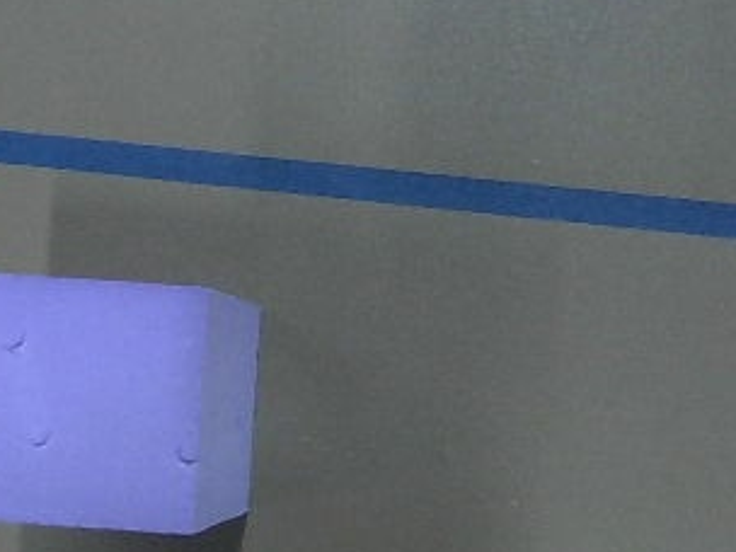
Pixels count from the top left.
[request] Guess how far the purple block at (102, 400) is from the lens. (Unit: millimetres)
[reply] 275 millimetres
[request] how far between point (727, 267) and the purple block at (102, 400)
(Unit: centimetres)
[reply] 17.9 centimetres
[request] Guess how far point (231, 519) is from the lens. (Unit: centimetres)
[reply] 32.9 centimetres
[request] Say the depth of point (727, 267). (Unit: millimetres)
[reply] 321 millimetres
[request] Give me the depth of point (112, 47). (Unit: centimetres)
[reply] 34.8 centimetres
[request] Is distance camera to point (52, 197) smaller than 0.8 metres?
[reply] yes
